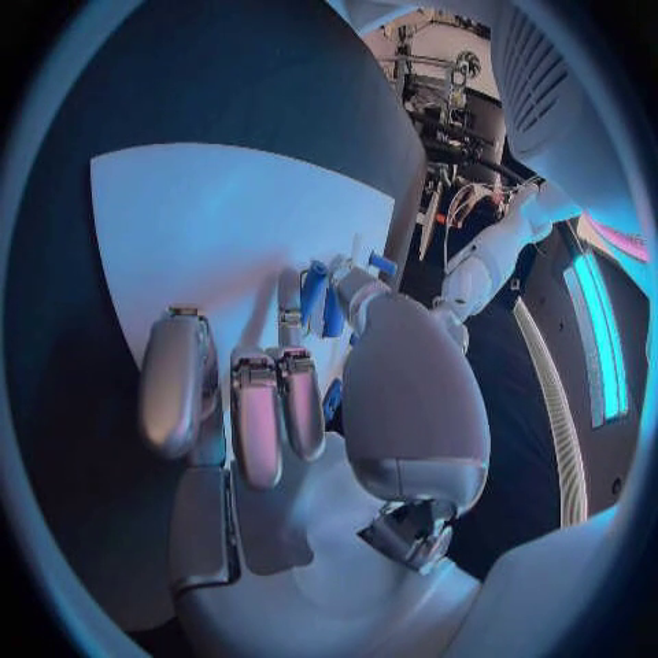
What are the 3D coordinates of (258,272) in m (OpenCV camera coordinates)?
(-0.045, -0.031, 0.119)

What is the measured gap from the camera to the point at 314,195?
135 millimetres

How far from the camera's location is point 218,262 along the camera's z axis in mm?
92

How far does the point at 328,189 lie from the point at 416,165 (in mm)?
402

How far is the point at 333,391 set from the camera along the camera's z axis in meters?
0.352

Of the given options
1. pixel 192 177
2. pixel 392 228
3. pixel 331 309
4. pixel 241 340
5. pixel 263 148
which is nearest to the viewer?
pixel 192 177

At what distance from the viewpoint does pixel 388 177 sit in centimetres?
24.7

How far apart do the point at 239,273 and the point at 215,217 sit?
32mm

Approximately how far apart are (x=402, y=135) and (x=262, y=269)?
0.319 meters

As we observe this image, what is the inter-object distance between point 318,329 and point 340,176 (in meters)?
0.123

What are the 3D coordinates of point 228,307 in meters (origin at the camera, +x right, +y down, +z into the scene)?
(-0.061, -0.011, 0.108)

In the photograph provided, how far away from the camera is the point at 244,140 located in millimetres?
74

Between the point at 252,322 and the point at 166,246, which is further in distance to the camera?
the point at 252,322

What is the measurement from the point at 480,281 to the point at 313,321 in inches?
14.90

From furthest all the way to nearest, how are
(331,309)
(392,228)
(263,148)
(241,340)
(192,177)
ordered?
(392,228)
(331,309)
(241,340)
(263,148)
(192,177)

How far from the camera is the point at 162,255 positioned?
0.209 feet

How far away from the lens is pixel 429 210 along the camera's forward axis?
1307 millimetres

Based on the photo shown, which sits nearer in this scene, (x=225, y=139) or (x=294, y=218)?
(x=225, y=139)

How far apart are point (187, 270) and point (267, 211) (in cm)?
5.8

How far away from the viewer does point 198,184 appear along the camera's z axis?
0.215 ft

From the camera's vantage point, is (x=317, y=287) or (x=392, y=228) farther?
(x=392, y=228)

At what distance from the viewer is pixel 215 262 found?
90mm

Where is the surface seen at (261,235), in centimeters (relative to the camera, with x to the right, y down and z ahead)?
(-4.1, -4.8, 10.9)
